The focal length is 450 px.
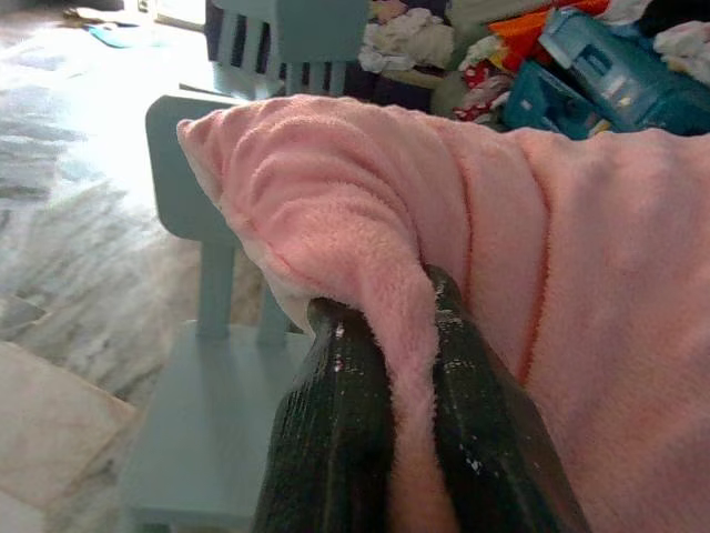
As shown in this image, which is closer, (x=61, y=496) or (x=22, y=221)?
(x=61, y=496)

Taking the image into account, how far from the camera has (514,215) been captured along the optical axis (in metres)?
0.11

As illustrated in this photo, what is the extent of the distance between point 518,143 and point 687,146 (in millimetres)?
47

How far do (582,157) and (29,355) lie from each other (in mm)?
1059

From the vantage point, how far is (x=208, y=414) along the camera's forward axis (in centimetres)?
55.0

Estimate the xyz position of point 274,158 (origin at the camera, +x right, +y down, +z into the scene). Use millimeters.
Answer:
(-20, -26, 106)

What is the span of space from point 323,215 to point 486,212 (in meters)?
0.04

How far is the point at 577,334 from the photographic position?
92mm

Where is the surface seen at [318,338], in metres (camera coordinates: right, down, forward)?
(-0.006, 0.011, 0.072)

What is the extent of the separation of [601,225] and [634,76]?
36.71 inches

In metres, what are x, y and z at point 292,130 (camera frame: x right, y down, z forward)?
(-0.016, -0.034, 0.109)

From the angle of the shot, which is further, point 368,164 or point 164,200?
point 164,200

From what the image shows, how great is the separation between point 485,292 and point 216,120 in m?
0.10

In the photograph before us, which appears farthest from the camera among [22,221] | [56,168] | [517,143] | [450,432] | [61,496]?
[56,168]

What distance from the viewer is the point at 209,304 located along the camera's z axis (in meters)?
0.61

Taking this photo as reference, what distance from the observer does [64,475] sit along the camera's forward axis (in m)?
0.77

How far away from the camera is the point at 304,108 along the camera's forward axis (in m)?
0.12

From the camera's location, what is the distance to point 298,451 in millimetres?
56

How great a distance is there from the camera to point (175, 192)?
0.53 m

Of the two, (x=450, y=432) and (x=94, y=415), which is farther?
(x=94, y=415)

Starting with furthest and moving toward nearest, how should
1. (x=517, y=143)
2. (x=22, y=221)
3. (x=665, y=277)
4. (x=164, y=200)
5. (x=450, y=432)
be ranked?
(x=22, y=221) > (x=164, y=200) > (x=517, y=143) > (x=665, y=277) > (x=450, y=432)

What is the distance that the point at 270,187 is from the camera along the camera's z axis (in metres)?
0.10

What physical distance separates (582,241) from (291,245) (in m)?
0.07
